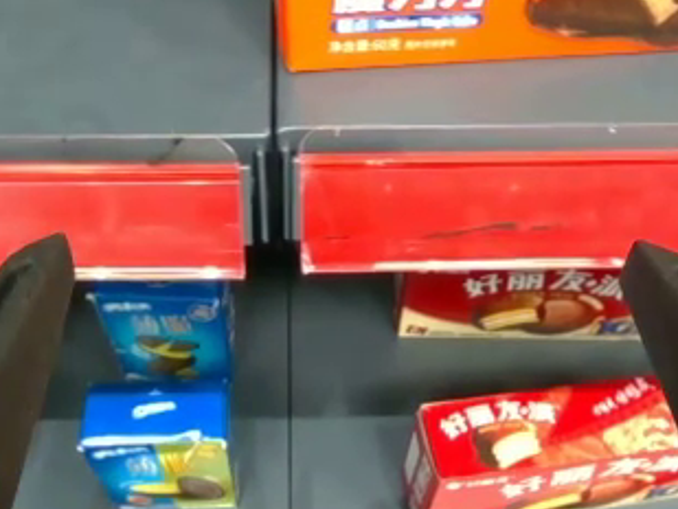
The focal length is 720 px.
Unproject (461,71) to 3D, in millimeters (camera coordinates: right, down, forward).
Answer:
(42, -63, 254)

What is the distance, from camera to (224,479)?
0.521 meters

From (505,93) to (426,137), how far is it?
34 millimetres

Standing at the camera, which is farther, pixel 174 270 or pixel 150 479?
pixel 150 479

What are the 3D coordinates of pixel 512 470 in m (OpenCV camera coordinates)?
(0.116, 0.147, 0.486)

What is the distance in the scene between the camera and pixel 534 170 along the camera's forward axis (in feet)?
0.774

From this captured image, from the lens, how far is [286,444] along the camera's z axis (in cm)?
59.8

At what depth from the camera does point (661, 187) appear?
24.1 centimetres

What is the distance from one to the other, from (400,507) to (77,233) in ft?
1.367

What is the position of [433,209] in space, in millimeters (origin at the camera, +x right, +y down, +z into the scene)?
(31, -15, 240)

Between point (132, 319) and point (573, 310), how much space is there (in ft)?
1.206

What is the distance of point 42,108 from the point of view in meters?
0.239

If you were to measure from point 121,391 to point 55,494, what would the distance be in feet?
0.461

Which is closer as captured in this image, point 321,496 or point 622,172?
point 622,172

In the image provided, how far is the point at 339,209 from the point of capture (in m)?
0.237

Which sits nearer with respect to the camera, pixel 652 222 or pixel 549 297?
pixel 652 222

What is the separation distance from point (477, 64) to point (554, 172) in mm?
50

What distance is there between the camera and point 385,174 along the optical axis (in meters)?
0.233

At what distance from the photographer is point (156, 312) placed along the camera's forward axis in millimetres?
540

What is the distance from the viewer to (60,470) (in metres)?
0.569
